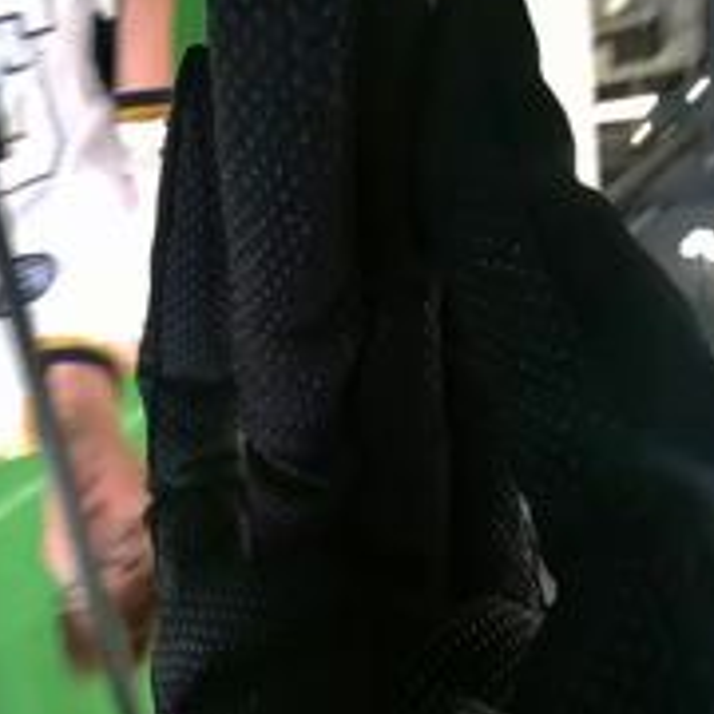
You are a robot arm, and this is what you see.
Q1. From where this photo was taken, how far away is the spot at pixel x=17, y=676 (m)? Digits only.
A1. 1.049

Q2. Tell me the distance from the camera to the spot at pixel x=120, y=565. [m] Digits only.
A2. 0.696

Q3. Could you check if the spot at pixel x=37, y=374 is closer to the camera than 0.5 m?
A3. yes

Q4. Check which of the spot at pixel x=85, y=168 and the spot at pixel x=17, y=593 is farther from the camera.
A4. spot at pixel x=17, y=593

Q5. Could you estimate how far the spot at pixel x=105, y=120 is from the camera (m)? Digits only.
A5. 0.643

Q6. What's the range from the camera to the spot at pixel x=69, y=295 (m)? Digits only.
A6. 0.657

Q7. How long would a straight line from the spot at pixel x=105, y=120 to the spot at pixel x=17, y=676 be (m)? Digits only.
A7. 0.875

